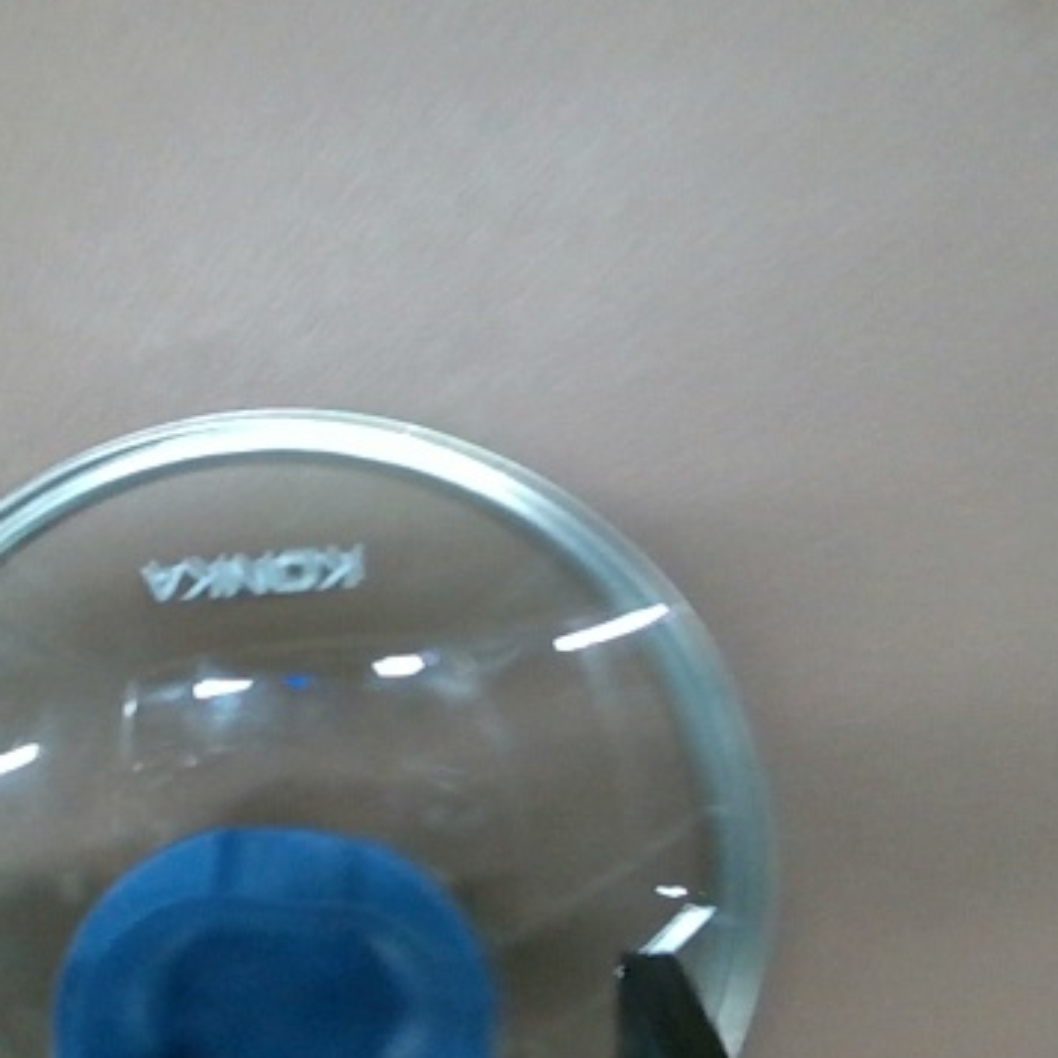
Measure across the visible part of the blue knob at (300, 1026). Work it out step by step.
Actual size ≈ 7.0 cm
Edges: (52, 1008), (493, 1040)
Size in the image = √((493 − 52)² + (1040 − 1008)²) = 442 px
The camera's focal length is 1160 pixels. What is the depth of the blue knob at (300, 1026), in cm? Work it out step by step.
Depth = focal length × actual size ÷ size in the image = 1160 × 7.0 ÷ 442 = 18.4 cm
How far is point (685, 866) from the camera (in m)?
0.211
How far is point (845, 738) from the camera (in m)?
0.212
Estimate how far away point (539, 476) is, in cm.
20.5
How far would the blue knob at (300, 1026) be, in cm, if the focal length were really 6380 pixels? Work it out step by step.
Depth = focal length × actual size ÷ size in the image = 6380 × 7.0 ÷ 442 = 101.0 cm
